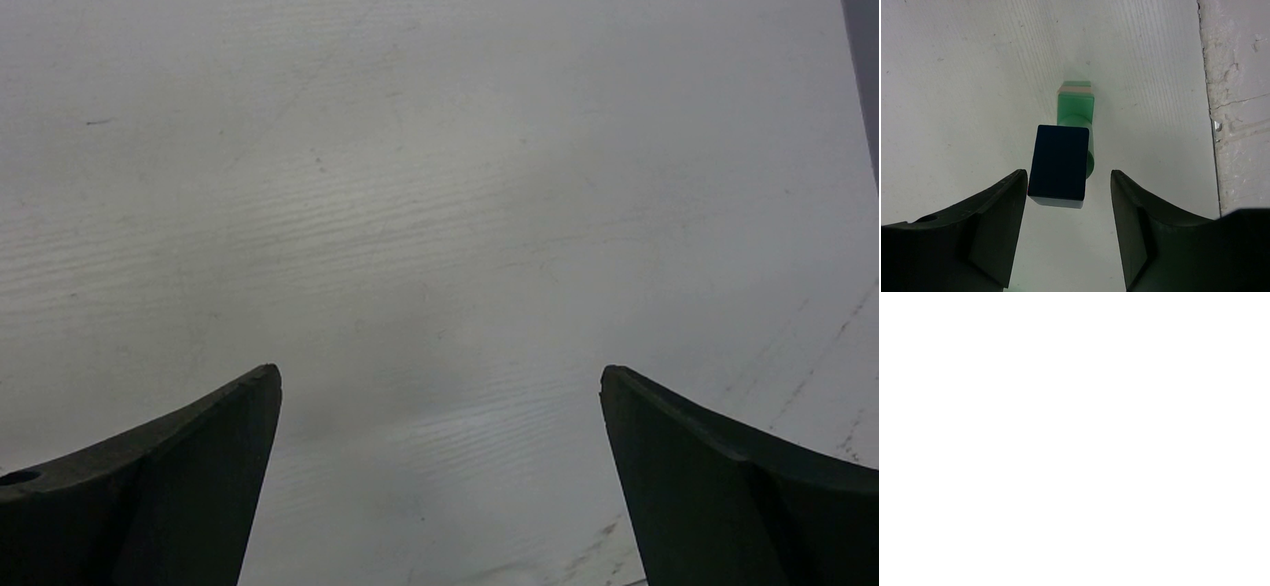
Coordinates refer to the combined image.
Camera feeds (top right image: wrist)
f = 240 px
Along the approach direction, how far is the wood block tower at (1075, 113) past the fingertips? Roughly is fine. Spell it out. Sixty-eight millimetres.
